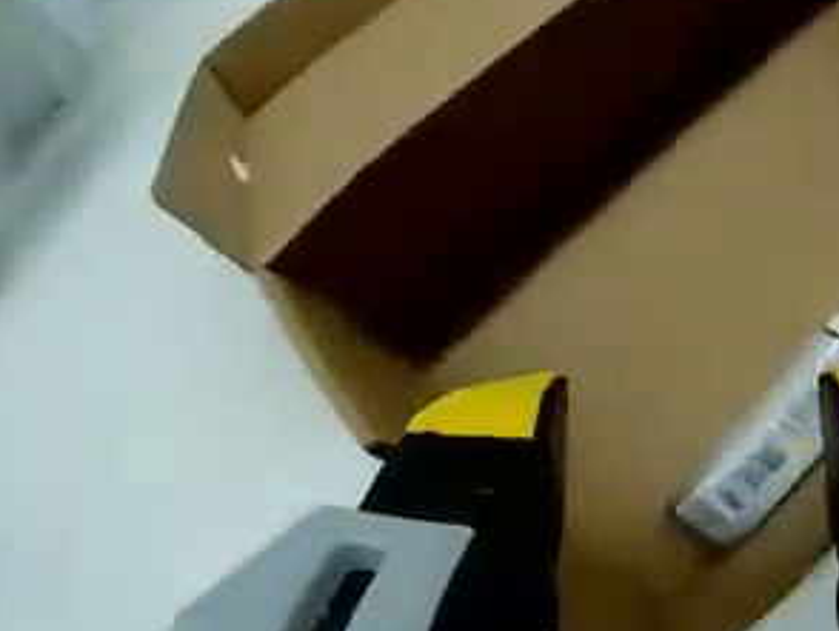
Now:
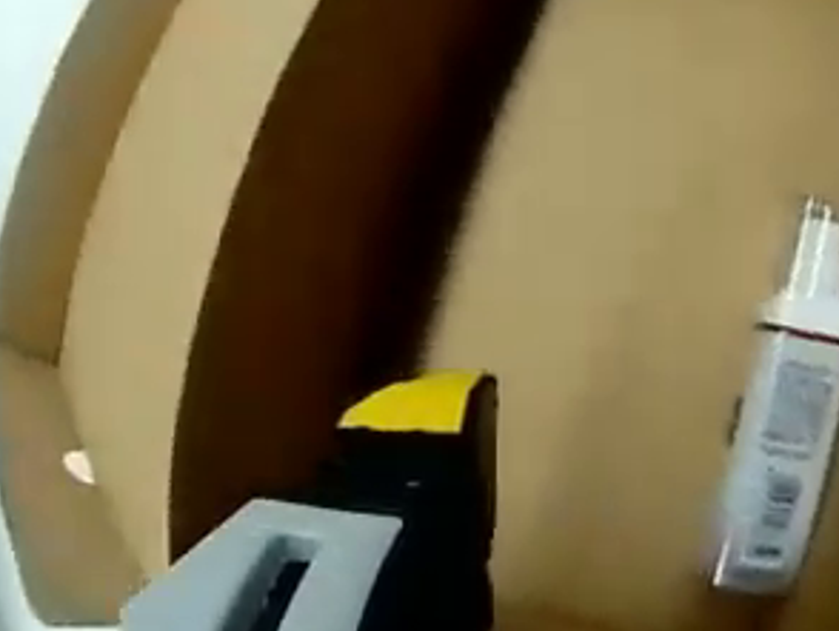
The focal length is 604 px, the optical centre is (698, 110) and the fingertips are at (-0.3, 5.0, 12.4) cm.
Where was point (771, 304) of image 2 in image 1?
out of view
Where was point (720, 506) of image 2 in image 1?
[718, 455]
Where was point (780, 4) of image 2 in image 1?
out of view
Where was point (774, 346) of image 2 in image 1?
[828, 348]
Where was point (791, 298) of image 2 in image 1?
out of view
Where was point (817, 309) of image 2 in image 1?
out of view
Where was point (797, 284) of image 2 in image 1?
out of view
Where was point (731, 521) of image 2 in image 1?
[720, 469]
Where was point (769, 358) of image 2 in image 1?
[819, 355]
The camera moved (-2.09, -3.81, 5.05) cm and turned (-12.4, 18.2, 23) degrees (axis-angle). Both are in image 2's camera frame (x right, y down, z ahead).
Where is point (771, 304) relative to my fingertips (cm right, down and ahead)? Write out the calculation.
Same point in image 1: out of view, so can't triangulate
Depth ≈ 16.6 cm
Right of the camera ≈ 2.1 cm
Down from the camera ≈ 5.5 cm
From the fingertips = (right, down, depth) − fingertips = (2.1, 5.5, 16.6) − (-0.3, 5.0, 12.4) = (2.4, 0.5, 4.2) cm
Between the fingers? no
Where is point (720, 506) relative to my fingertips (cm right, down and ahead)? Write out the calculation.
Same point in image 1: (718, 455)
Lens distortion: too large to triangulate
Depth ≈ 14.1 cm
Right of the camera ≈ 0.6 cm
Down from the camera ≈ 11.0 cm
From the fingertips = (right, down, depth) − fingertips = (0.6, 11.0, 14.1) − (-0.3, 5.0, 12.4) = (0.9, 6.0, 1.7) cm
Between the fingers? no
